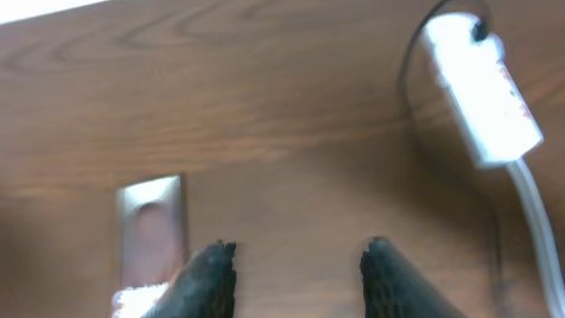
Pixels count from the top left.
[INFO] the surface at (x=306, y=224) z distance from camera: 44 centimeters
